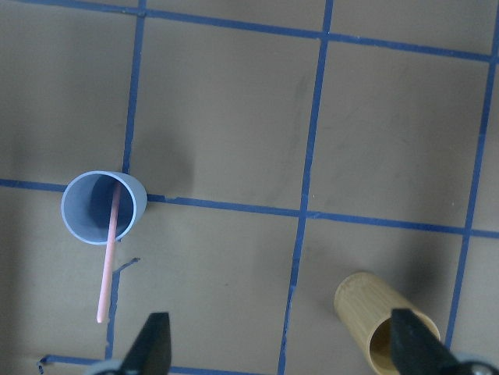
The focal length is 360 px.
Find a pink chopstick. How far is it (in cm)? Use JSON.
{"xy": [103, 308], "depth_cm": 38.4}
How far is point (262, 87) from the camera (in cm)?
48.5
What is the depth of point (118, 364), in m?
0.507
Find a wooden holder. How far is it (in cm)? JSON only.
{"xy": [366, 300], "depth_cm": 43.2}
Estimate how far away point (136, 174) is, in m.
0.487
